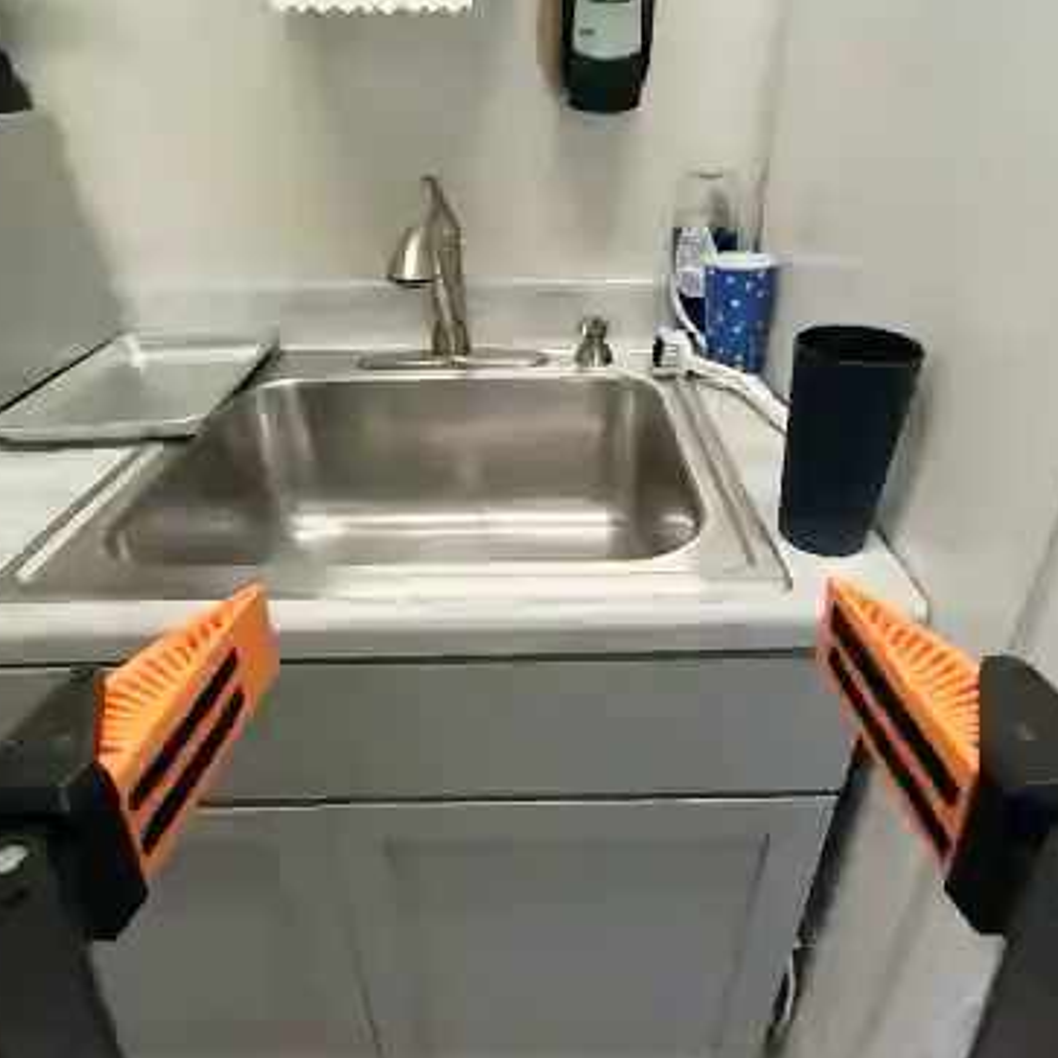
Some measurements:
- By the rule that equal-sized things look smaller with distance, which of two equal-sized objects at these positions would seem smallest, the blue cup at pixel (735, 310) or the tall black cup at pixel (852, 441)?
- The blue cup
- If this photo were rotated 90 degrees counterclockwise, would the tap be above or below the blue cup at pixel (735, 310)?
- Below
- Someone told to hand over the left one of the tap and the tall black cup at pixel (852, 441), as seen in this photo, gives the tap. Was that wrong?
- No
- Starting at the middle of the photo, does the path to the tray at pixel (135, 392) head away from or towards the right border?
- Away from
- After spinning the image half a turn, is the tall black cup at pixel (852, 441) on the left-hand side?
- Yes
